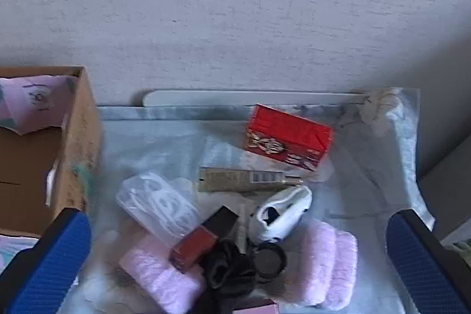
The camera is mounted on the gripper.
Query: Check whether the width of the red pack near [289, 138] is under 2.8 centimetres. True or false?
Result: False
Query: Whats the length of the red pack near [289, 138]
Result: Somewhere around 8.7 centimetres.
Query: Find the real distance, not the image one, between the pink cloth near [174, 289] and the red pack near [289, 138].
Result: Estimated: 18.5 centimetres.
